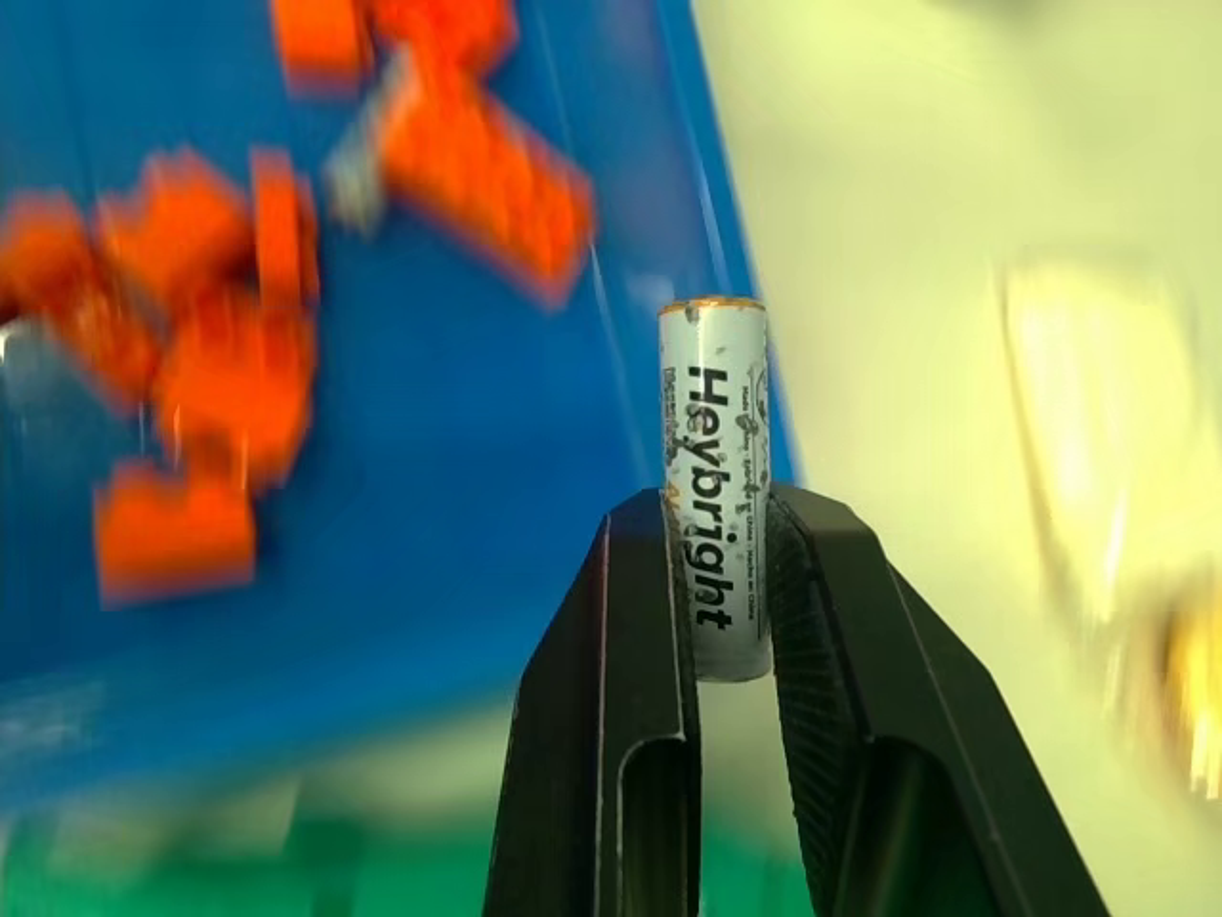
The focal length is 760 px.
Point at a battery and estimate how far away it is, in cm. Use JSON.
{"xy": [713, 488], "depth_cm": 8.7}
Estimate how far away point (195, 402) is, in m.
0.169
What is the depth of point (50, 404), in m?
0.165
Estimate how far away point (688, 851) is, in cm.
6.1
